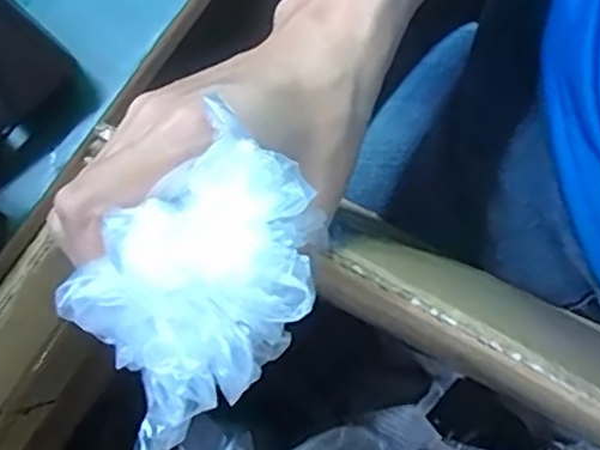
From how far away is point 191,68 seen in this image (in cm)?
26.1

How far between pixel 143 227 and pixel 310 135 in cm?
6.7

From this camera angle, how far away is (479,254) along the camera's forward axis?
407mm

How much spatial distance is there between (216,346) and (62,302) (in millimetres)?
46

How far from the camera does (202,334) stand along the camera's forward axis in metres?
0.203

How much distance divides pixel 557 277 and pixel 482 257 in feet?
0.136

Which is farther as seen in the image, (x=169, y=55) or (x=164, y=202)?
(x=169, y=55)

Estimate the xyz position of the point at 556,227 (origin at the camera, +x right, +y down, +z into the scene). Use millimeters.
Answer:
(138, 2, 388)

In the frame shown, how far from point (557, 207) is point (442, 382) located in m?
0.203

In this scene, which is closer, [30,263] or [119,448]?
[30,263]

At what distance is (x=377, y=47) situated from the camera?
0.251 metres

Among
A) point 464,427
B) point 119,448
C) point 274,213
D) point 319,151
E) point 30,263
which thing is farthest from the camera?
point 464,427

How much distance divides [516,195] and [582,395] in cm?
16.8

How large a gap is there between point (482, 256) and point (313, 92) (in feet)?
0.692

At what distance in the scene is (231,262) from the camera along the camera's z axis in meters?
0.188

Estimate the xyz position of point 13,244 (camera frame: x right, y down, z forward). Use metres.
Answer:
(-0.115, 0.008, 0.272)

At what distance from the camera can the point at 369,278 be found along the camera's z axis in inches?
9.94

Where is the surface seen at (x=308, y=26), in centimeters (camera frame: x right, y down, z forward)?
(0.3, -7.2, 25.3)

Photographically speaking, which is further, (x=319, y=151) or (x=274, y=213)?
(x=319, y=151)

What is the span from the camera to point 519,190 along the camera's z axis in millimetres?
388

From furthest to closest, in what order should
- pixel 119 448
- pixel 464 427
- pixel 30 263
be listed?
pixel 464 427 → pixel 119 448 → pixel 30 263

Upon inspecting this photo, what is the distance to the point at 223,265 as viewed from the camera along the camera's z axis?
188 mm

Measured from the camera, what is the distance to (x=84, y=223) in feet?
0.645
